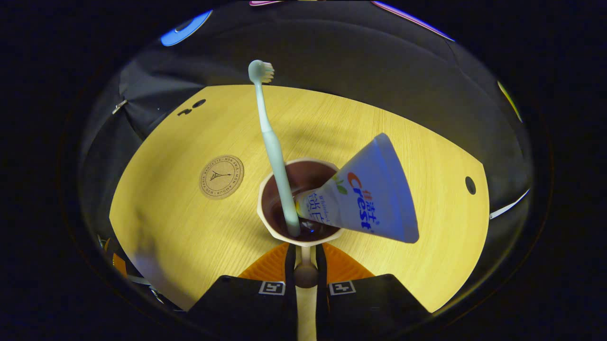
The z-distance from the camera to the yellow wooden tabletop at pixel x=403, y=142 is 258 millimetres.
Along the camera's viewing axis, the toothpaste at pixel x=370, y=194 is 52 millimetres out.
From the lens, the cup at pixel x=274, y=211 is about 131 millimetres away.
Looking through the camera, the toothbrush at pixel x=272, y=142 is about 107 millimetres away.
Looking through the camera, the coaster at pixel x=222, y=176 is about 233 millimetres away.
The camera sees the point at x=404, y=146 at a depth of 253 millimetres.
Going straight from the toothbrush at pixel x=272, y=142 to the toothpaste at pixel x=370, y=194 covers 81 millimetres.
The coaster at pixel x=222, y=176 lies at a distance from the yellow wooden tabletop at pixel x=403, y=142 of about 354 millimetres.
